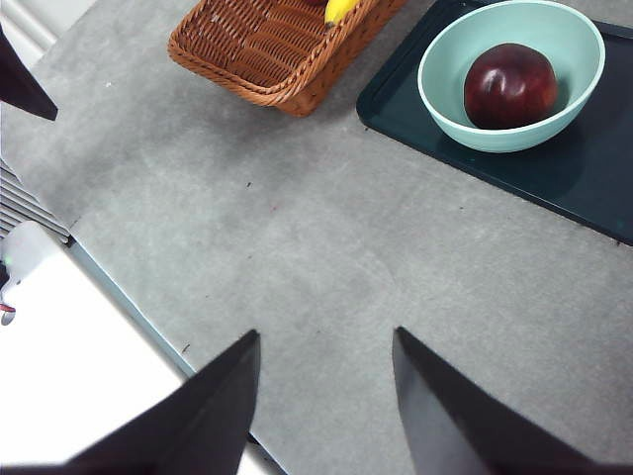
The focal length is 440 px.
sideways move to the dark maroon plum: 12.5 cm to the right
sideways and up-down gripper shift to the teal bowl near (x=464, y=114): 11.2 cm to the right; 3.3 cm up
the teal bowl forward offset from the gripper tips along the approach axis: 26.6 cm
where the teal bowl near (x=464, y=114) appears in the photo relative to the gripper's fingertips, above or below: above
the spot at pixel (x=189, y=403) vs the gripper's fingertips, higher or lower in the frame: lower
